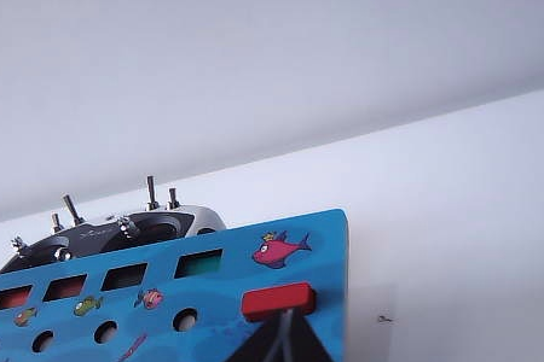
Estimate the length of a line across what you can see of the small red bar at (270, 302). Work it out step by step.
Actual size: about 3.4 cm
Edges: (241, 307), (314, 296)
Size in pixels = sqrt((314 - 241)^2 + (307 - 296)^2) = 74 px
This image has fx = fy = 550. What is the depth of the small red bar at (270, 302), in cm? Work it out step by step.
Distance from the camera = focal length * actual size / size in pixels = 550 * 3.4 / 74 = 25.3 cm
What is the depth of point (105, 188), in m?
0.666
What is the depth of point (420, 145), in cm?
49.9
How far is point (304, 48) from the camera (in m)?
0.540
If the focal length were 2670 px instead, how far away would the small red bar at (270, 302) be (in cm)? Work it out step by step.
Distance from the camera = focal length * actual size / size in pixels = 2670 * 3.4 / 74 = 122.7 cm
